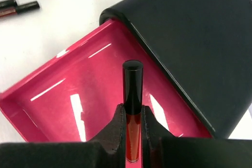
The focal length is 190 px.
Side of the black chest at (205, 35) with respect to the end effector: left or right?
right
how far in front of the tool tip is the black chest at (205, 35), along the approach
0.094 m
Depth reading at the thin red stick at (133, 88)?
0.119 m
